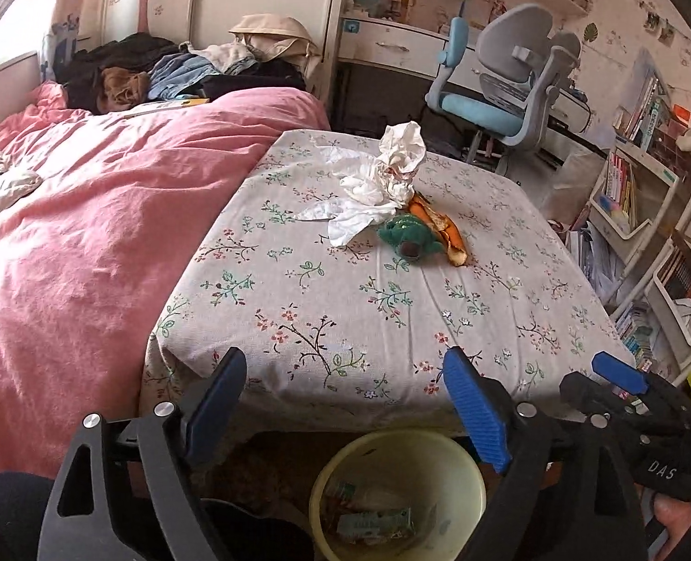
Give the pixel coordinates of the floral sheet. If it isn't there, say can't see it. (345, 306)
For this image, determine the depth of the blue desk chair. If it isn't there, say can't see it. 0.630m.
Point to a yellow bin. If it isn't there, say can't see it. (465, 478)
